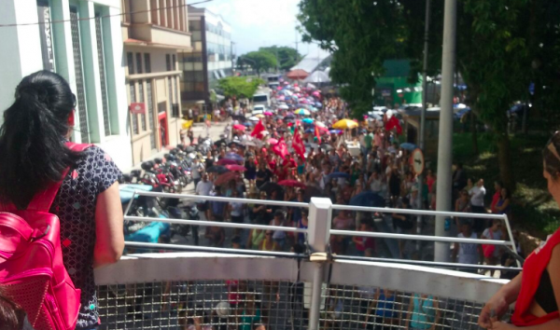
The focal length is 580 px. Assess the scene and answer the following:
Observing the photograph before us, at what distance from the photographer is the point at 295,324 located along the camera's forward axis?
3771 millimetres

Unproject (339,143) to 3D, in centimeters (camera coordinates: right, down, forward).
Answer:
(272, -101, 2656)

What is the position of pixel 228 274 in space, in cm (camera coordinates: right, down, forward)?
(-32, 68, 357)

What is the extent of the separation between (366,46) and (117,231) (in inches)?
464

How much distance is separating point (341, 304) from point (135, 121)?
26477 millimetres

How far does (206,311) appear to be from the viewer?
3.75 meters

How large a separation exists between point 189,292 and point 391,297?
1302 mm

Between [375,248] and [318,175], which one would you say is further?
[318,175]

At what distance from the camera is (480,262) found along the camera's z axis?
938 cm

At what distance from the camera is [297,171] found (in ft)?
58.3

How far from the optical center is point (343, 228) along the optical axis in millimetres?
10180

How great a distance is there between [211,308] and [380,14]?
11160mm

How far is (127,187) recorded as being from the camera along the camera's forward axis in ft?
36.9

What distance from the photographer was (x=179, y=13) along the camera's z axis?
38344 mm

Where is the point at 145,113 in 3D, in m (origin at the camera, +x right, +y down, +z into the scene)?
(-6.88, -2.64, 29.48)

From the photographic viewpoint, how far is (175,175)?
818 inches

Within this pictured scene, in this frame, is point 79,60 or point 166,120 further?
point 166,120

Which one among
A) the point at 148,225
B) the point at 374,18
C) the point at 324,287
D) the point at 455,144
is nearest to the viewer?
the point at 324,287

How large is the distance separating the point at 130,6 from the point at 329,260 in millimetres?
28235

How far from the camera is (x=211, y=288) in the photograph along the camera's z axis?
12.0 ft

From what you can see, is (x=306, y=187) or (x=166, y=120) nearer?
(x=306, y=187)

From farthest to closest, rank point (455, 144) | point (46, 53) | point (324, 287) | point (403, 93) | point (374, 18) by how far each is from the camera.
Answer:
point (403, 93) → point (455, 144) → point (46, 53) → point (374, 18) → point (324, 287)

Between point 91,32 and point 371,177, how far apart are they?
1210 cm
